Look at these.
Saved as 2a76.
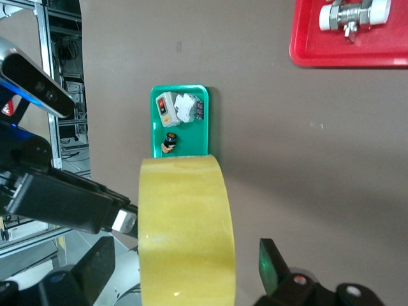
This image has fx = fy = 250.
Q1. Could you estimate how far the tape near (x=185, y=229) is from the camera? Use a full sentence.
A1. The distance between the lens and the tape near (x=185, y=229) is 13.4 cm.

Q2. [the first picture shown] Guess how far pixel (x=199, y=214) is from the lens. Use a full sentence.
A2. As far as I can tell, pixel (x=199, y=214) is 13.8 cm from the camera.

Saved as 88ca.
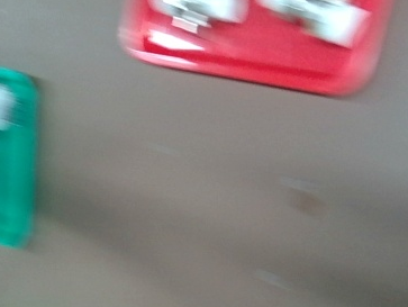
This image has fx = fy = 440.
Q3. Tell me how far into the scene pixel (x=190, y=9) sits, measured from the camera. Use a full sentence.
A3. Pixel (x=190, y=9) appears at a camera distance of 56.9 cm.

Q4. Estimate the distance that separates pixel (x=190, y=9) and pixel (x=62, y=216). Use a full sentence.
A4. Measured in 3D, the distance from pixel (x=190, y=9) to pixel (x=62, y=216) is 43.2 cm.

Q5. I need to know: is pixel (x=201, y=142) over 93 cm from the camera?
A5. No

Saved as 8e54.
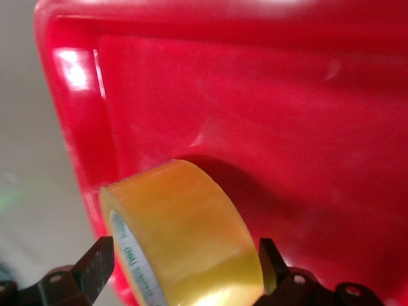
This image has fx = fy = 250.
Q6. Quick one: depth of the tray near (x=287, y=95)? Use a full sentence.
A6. In camera coordinates, the tray near (x=287, y=95) has a depth of 11.9 cm.

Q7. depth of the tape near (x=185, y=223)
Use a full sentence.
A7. In camera coordinates, the tape near (x=185, y=223) has a depth of 12.1 cm.

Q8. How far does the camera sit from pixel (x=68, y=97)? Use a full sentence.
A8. Pixel (x=68, y=97) is at a depth of 17.5 cm.

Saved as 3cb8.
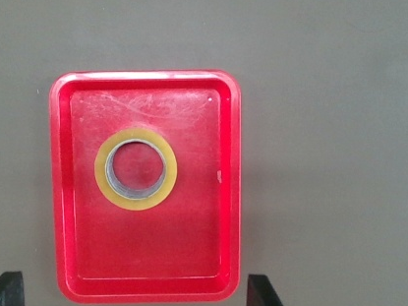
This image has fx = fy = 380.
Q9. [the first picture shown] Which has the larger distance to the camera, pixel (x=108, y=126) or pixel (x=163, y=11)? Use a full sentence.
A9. Given pixel (x=108, y=126) and pixel (x=163, y=11), the farther one from the lens is pixel (x=108, y=126).

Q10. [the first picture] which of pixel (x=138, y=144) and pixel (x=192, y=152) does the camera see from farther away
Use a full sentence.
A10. As for pixel (x=138, y=144) and pixel (x=192, y=152), the farther away is pixel (x=138, y=144).

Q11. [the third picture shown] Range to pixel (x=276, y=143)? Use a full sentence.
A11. The z-distance from the camera to pixel (x=276, y=143) is 13.4 cm.

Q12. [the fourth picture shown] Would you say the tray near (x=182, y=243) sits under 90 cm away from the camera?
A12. Yes

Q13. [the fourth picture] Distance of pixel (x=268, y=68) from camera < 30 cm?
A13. No

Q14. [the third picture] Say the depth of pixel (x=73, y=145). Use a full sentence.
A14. The camera sees pixel (x=73, y=145) at a depth of 19.2 cm.

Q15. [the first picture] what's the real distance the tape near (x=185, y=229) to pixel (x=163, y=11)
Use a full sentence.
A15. The straight-line distance between the tape near (x=185, y=229) and pixel (x=163, y=11) is 82.4 cm.

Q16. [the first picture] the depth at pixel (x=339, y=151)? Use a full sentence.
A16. In camera coordinates, pixel (x=339, y=151) has a depth of 50.5 cm.

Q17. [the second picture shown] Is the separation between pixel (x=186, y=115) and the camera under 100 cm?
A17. Yes

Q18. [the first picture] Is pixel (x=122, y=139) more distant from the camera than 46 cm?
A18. Yes

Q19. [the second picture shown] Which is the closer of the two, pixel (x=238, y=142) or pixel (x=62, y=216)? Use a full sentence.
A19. Weighing pixel (x=238, y=142) against pixel (x=62, y=216) for camera distance, the nearer is pixel (x=238, y=142).

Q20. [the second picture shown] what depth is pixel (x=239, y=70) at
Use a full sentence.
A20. The z-distance from the camera to pixel (x=239, y=70) is 56.7 cm.

